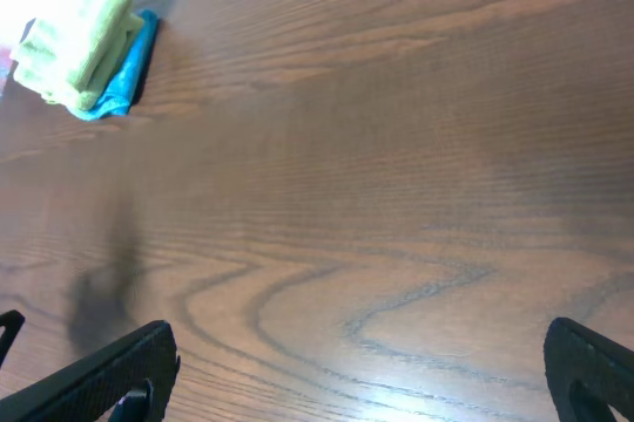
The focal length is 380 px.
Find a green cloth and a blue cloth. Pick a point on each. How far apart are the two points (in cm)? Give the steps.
Green cloth: pixel (69, 54), depth ≈ 50.5 cm
Blue cloth: pixel (114, 103), depth ≈ 49.8 cm
Gap in the image plane ≈ 9.5 cm
Depth gap = 50.5 - 49.8 = 0.7 cm
Distance = sqrt(gap in the image plane^2 + depth gap^2) = sqrt(9.5^2 + 0.7^2) = 9.5 cm
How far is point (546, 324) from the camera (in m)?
0.22
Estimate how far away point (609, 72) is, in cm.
23.3
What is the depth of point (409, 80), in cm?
30.4
